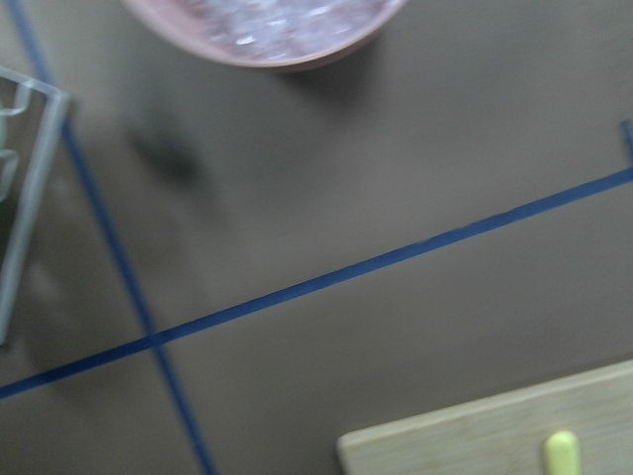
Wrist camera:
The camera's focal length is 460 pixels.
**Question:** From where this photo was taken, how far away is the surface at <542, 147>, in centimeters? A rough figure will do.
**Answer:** 35 cm

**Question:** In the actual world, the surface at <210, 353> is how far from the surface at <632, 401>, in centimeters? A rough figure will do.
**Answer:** 32 cm

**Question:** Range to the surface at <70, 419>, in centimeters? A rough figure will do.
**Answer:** 39 cm

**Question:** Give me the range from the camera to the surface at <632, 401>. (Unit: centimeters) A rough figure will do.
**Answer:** 34 cm

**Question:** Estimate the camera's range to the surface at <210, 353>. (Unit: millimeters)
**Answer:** 378 mm

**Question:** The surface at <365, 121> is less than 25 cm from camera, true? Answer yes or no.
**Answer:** no

